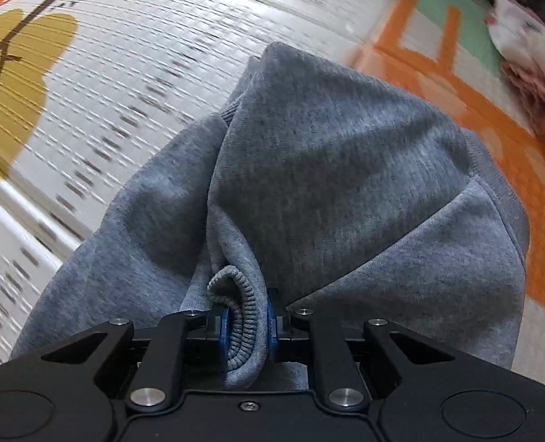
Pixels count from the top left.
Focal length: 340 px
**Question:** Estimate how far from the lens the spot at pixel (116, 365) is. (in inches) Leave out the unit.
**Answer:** 2.7

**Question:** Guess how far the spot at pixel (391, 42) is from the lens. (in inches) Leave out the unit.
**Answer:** 12.0

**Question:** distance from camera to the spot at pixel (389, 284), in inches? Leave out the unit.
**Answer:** 5.3

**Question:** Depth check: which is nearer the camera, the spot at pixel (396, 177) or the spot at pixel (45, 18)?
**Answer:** spot at pixel (396, 177)

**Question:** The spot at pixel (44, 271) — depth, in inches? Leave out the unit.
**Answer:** 7.3

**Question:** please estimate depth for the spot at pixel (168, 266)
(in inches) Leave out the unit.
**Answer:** 5.7

